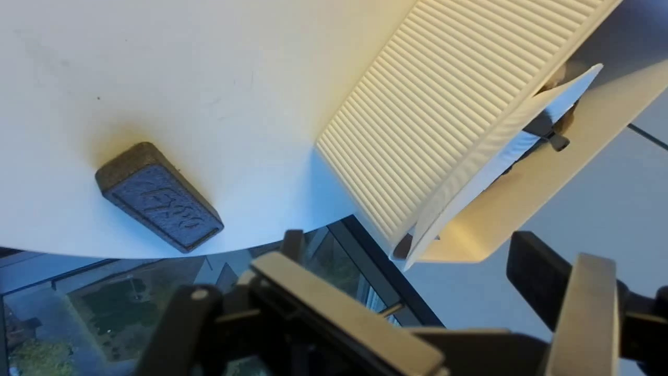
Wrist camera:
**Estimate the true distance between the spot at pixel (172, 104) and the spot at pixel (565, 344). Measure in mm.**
Around 305 mm, point to point.

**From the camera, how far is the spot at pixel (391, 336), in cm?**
Estimated at 8.2 cm.

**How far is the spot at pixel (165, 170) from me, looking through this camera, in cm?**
The camera is 31.3 cm from the spot at pixel (165, 170).

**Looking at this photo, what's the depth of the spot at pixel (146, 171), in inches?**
The camera is 11.9 in from the spot at pixel (146, 171).

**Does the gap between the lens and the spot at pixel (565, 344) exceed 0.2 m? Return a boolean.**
False

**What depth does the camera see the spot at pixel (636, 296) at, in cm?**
Somewhere near 11.8 cm.

